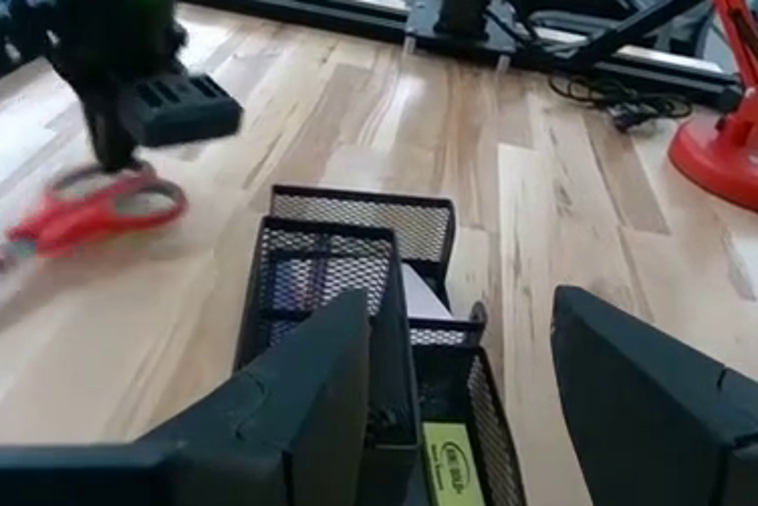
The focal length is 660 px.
Q: Relative to my gripper, is the scissors @ (99, 204) on the left or the right?
A: left
Q: How far is the scissors @ (99, 204) from me, looking through this camera, in cm?
A: 38.3 centimeters
